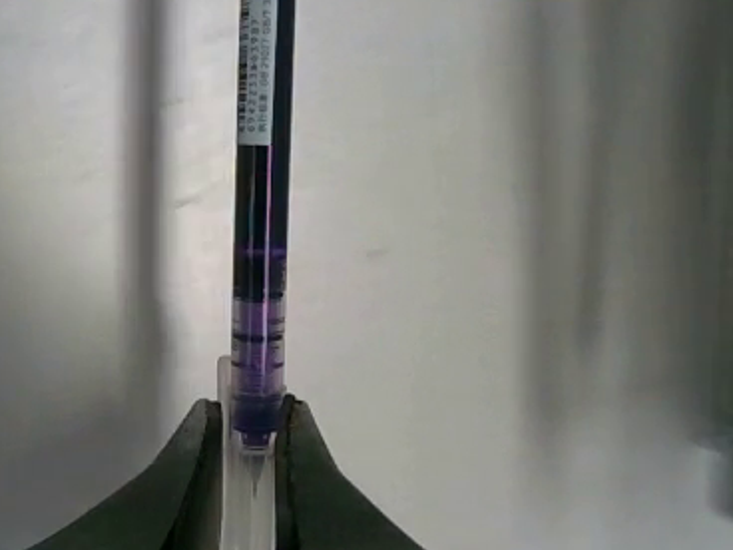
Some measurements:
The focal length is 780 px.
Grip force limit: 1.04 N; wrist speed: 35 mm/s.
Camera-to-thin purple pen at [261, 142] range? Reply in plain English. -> The camera is separated from the thin purple pen at [261, 142] by 12.9 cm.
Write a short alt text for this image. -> Gripper holding a purple pen upright
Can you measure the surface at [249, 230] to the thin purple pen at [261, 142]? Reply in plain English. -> The direct distance between the surface at [249, 230] and the thin purple pen at [261, 142] works out to 1.5 cm.
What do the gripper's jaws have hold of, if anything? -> A pen with a clear cap
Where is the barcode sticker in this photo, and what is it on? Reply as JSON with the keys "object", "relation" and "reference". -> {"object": "barcode sticker", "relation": "on", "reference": "pen"}
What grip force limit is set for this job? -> The grip force limit is set to 1.04 N.
